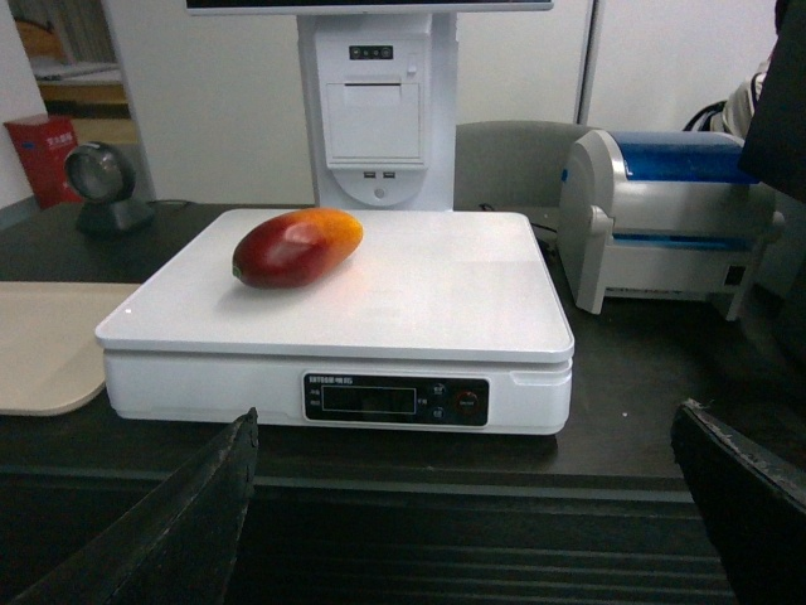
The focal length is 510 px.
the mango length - 11 cm
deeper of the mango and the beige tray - the beige tray
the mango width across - 6 cm
